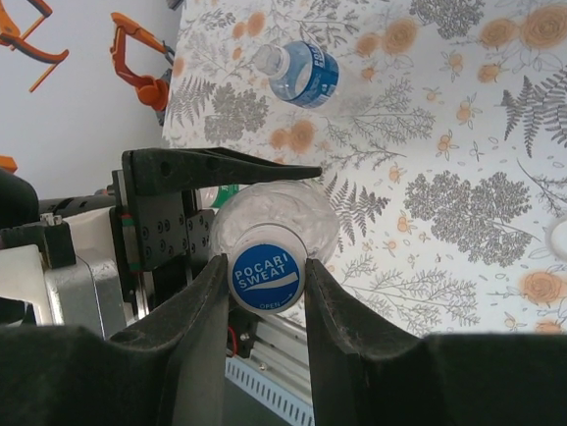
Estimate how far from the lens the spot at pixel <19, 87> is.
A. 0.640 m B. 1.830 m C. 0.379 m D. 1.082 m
A. 0.640 m
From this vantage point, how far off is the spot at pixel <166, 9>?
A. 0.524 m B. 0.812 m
B. 0.812 m
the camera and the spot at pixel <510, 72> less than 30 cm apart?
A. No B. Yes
A. No
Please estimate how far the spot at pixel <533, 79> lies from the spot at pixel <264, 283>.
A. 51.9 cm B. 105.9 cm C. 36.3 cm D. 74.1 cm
C. 36.3 cm
